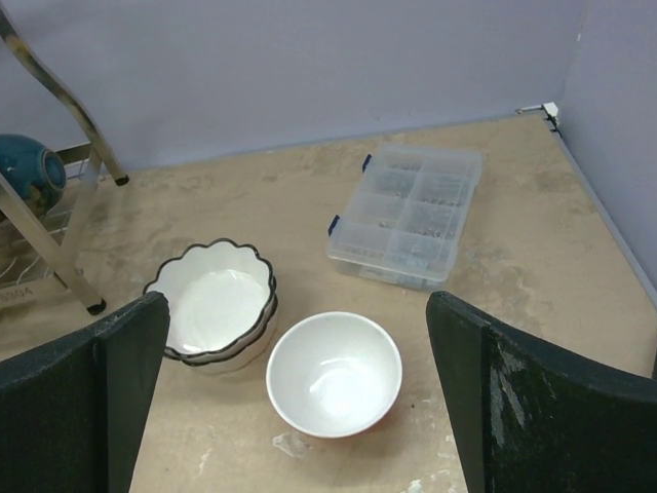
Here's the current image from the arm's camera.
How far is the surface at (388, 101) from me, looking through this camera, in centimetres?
69
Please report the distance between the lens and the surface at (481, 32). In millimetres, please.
621
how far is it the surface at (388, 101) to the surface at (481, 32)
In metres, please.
0.15
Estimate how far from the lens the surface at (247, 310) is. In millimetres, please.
468
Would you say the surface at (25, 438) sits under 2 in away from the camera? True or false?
false
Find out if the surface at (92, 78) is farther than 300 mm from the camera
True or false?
true
